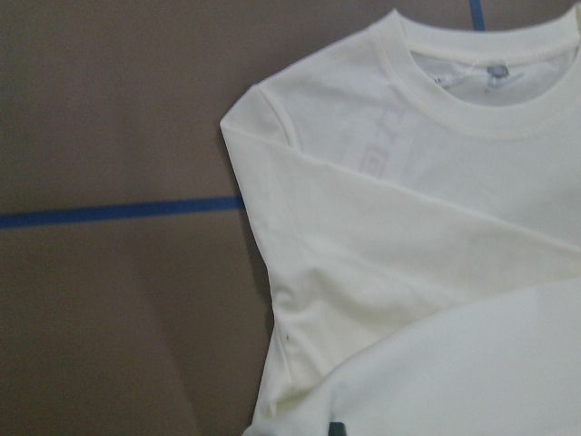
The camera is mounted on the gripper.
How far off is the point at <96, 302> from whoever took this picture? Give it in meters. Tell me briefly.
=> Close to 0.303 m.
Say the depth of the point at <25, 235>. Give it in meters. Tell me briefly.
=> About 0.304 m from the camera.
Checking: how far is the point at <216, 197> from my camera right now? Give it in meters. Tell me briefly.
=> The camera is 0.319 m from the point at <216, 197>.
